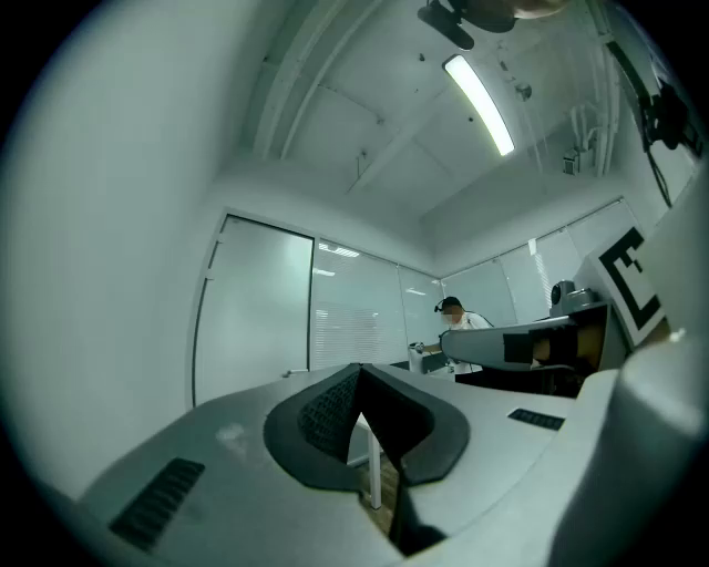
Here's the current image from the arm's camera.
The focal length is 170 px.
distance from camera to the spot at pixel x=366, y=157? 212 cm
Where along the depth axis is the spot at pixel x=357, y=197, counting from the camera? 240 cm
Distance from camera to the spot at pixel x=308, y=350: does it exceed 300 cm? No
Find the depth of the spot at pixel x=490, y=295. 234 cm
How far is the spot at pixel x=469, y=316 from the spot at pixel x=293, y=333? 164 cm
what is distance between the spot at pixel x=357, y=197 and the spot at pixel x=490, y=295 267 cm
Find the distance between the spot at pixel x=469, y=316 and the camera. 143 cm
